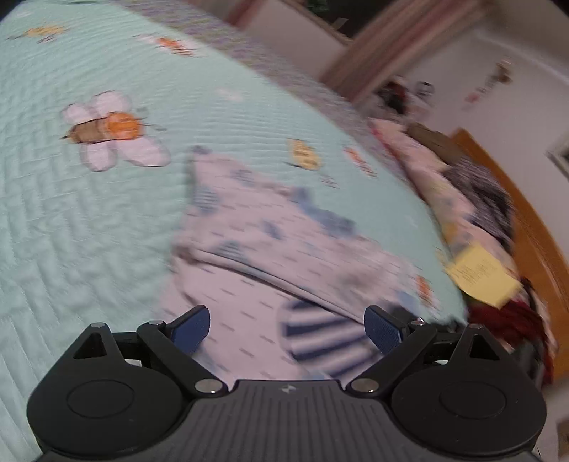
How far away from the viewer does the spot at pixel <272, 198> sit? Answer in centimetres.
30.5

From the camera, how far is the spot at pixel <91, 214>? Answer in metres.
0.156

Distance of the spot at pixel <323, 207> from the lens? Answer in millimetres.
395

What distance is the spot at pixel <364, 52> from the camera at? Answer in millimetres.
1781

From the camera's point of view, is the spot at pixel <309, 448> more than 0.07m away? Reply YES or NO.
NO

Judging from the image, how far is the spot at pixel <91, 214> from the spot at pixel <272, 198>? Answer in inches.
7.8

